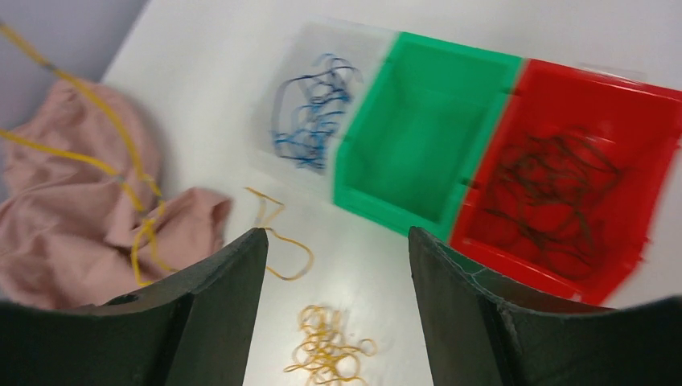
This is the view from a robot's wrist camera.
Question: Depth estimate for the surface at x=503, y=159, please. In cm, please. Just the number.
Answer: 34.1

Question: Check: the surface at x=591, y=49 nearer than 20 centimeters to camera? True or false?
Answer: false

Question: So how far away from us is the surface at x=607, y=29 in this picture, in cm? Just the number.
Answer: 36.2

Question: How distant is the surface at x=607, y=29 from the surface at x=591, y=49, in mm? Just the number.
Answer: 28

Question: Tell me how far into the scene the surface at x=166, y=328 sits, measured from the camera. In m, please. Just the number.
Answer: 0.064

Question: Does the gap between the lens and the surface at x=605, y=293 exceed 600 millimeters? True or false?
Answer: false

